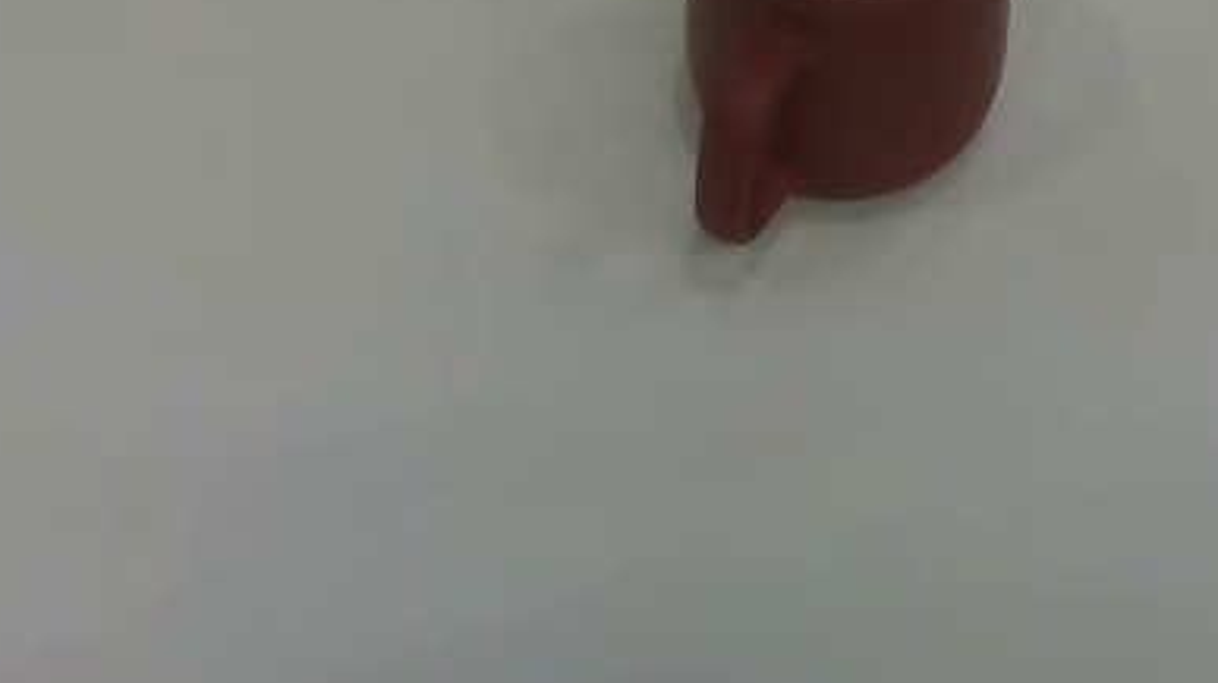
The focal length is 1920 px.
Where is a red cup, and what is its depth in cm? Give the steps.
Pixel: (854, 51)
Edges: (687, 48), (1005, 48)
Span in the image = 1005 - 687 = 318 px
True span ≈ 8.9 cm
Distance = focal length · true span / span in the image = 1920 · 8.9 / 318 = 53.7 cm
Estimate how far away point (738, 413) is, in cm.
53.2
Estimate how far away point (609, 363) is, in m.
0.538
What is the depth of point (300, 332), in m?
0.540
